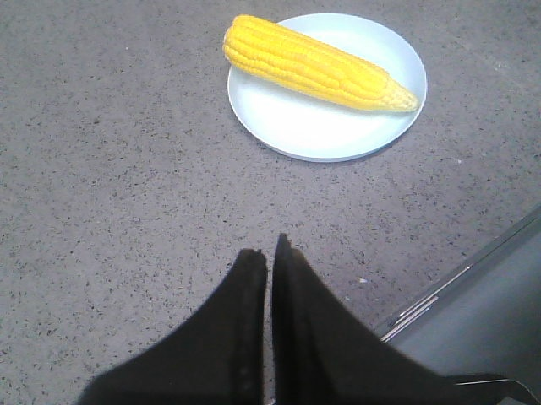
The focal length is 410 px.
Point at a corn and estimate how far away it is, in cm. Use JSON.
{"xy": [276, 54], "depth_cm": 36.0}
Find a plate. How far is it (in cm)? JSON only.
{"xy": [307, 128], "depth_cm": 37.6}
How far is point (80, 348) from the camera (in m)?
0.295
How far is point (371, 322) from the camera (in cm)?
29.1
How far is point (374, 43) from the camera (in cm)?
42.1
